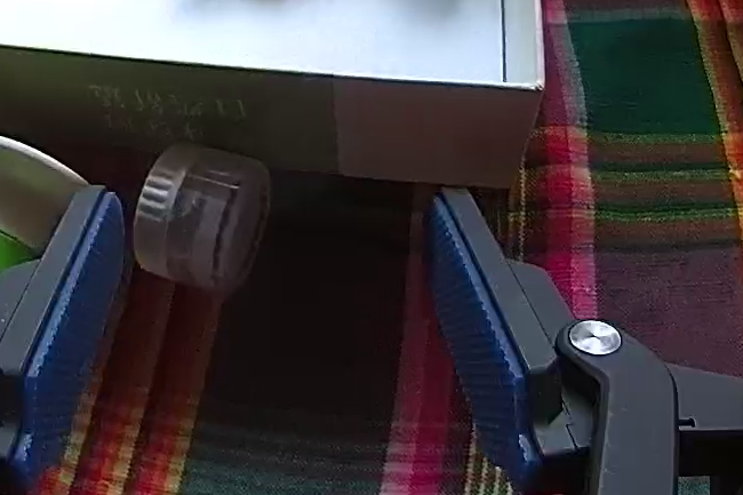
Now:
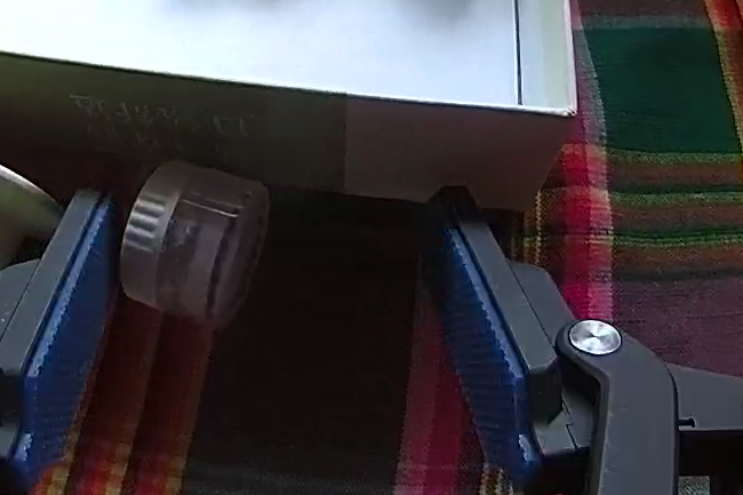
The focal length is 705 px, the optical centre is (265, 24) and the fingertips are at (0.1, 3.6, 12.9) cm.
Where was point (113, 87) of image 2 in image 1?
[127, 76]
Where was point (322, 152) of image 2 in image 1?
[317, 131]
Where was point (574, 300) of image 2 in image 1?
[560, 276]
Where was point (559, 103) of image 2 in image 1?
[533, 79]
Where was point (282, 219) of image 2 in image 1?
[283, 199]
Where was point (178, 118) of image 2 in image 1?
[186, 103]
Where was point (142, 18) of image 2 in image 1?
[155, 20]
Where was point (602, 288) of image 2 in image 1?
[585, 260]
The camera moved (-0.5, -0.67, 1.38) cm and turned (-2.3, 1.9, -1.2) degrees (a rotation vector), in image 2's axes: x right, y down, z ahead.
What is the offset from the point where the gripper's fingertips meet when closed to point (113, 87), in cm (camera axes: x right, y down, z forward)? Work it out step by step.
Same point in image 1: (127, 76)
Lens distortion: small
With the camera's turn undone = (127, 76) rotated by (2.3, -1.9, 1.2) degrees = (102, 45)
Parallax in y = 45 - 87 = -42 px
Pixels from centre = 45 - 24 = 21 px
Depth = (focal length · move down - pixels from centre · move ahead) / parallax = (705 · (-0.67) - 21 · 1.38) / (-42) = (-472.35 - 28.98) / (-42) = -501.33 / (-42) = 11.9 cm
Right of the camera = (x - centre x) · depth / focal length = (113 - 265) · 11.9 / 705 = -2.6 cm
Down from the camera = (y - centre y) · depth / focal length = (87 - 24) · 11.9 / 705 = 1.1 cm
Offset = (right, down, depth) - fingertips = (-2.6, 1.1, 11.9) - (0.1, 3.6, 12.9) = (-2.7, -2.5, -1.0) cm
Would closing now pinch that exact spot? no
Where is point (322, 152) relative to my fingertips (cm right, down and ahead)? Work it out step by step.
Same point in image 1: (317, 131)
Lens distortion: small
With the camera's turn undone = (317, 131) rotated by (2.3, -1.9, 1.2) degrees = (291, 103)
Parallax in y = 103 - 152 = -49 px
Pixels from centre = 103 - 24 = 79 px
Depth = (focal length · move down - pixels from centre · move ahead) / parallax = (705 · (-0.67) - 79 · 1.38) / (-49) = (-472.35 - 109.02) / (-49) = -581.37 / (-49) = 11.9 cm
Right of the camera = (x - centre x) · depth / focal length = (322 - 265) · 11.9 / 705 = 1.0 cm
Down from the camera = (y - centre y) · depth / focal length = (152 - 24) · 11.9 / 705 = 2.2 cm
Offset = (right, down, depth) - fingertips = (1.0, 2.2, 11.9) - (0.1, 3.6, 12.9) = (0.9, -1.4, -1.0) cm
Would closing now pinch that exact spot? maybe
